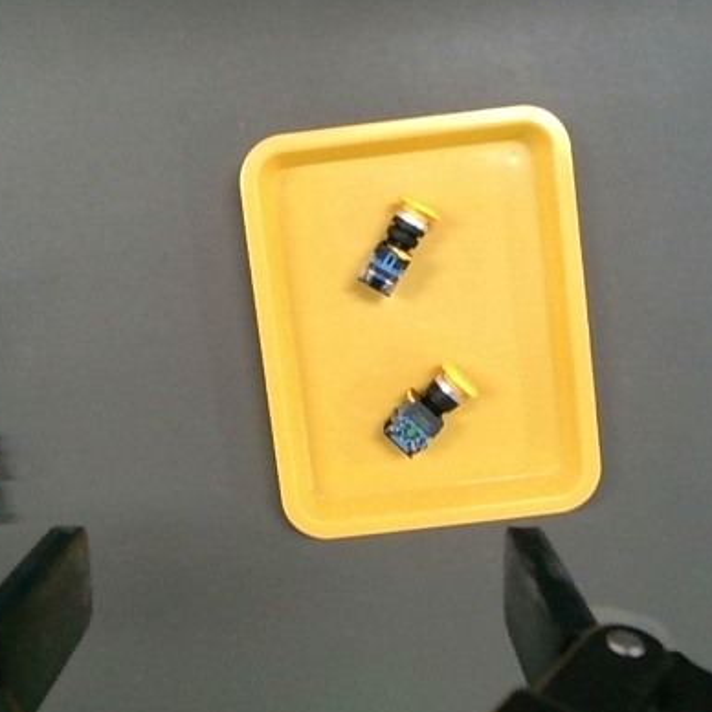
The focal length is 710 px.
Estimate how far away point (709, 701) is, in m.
0.098
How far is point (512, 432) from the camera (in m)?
0.607
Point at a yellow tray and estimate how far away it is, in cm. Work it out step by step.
Location: (490, 300)
Edge pixels: (400, 121), (445, 524)
Apparent size = √((445 - 400)² + (524 - 121)²) = 406 px
Actual size ≈ 33.1 cm
Distance from the camera = focal length × actual size / apparent size = 710 × 33.1 / 406 = 57.9 cm
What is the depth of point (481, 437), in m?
0.608
